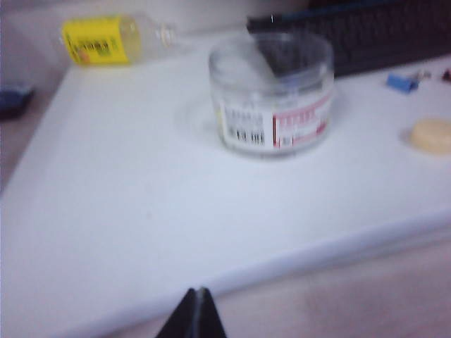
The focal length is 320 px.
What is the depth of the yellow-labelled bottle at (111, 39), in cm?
44.1
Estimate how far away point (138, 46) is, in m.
0.438
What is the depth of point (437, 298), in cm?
21.7
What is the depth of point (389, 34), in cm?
36.4
